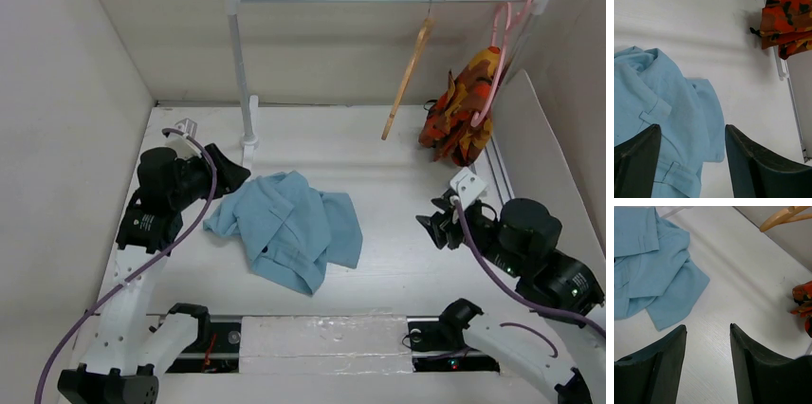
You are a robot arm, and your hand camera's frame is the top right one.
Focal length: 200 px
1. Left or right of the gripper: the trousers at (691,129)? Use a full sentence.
With the gripper as reference, the trousers at (691,129) sits to the left.
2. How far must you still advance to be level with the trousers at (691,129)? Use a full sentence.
Moving straight along its axis, the tool tip reaches the level of the trousers at (691,129) after 14.2 cm.
